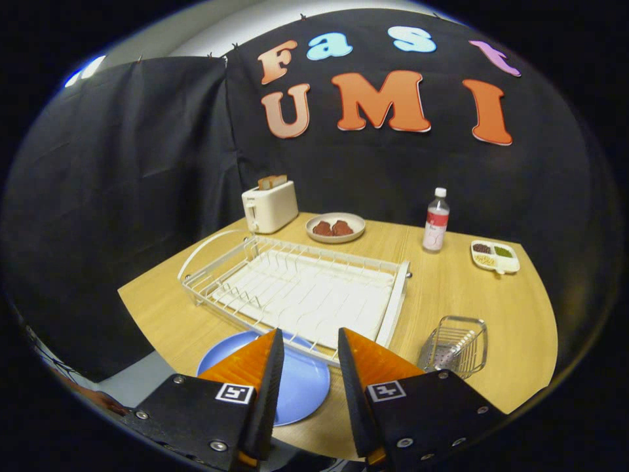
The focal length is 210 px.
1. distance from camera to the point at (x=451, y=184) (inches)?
23.4 inches
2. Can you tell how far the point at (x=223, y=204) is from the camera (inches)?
41.3 inches
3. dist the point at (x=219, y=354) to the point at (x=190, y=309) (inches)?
6.9 inches
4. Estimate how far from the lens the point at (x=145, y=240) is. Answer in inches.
30.6 inches
